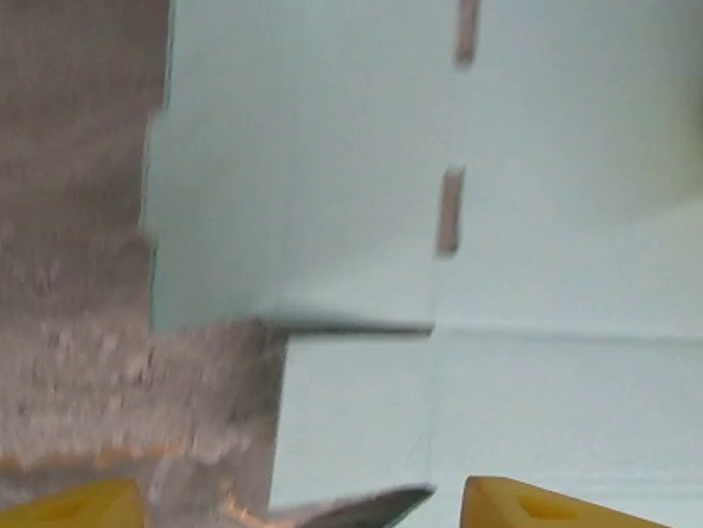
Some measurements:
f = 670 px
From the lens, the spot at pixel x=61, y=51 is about 13.5 centimetres away.
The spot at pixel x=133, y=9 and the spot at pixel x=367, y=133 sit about 5.8 centimetres from each other.
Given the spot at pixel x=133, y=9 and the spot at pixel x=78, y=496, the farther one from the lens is the spot at pixel x=133, y=9.
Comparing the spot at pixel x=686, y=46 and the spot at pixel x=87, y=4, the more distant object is the spot at pixel x=686, y=46.
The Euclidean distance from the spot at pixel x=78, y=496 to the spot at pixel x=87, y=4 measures 10.3 centimetres.
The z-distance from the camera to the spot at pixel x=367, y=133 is 15.6 centimetres.
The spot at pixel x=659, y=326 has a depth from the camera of 18.3 centimetres.
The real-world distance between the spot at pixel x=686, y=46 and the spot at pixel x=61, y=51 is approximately 15.4 centimetres.
